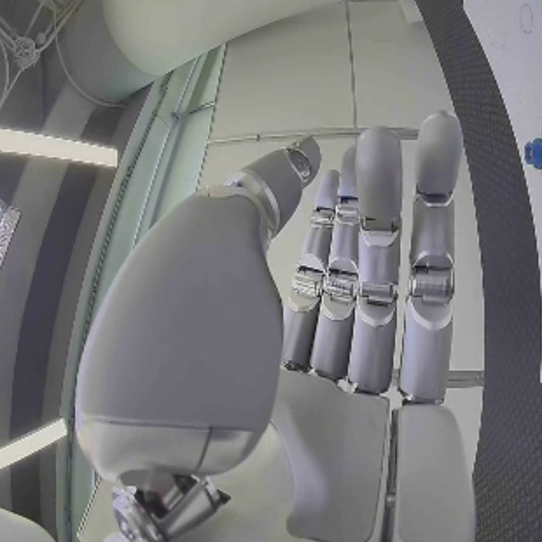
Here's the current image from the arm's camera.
Input: I need the depth offset of point (152, 88) relative to point (280, 250), please. Report lengths in millimetres. Digits only.
Output: 389
Input: I'm trying to figure out how much farther back point (156, 62) is than point (403, 111). Any idea in millimetres? Digits only.
Output: 203
Input: Where along the depth axis is point (245, 97), counting from the camera in millimetres? Digits only.
Output: 1189
Input: At what distance from the camera does point (105, 77) appear in millimetres? Digits only.
Output: 1135
Input: what is distance between point (249, 140) and point (152, 88)
Report lengths in millimetres. Digits only.
Output: 914
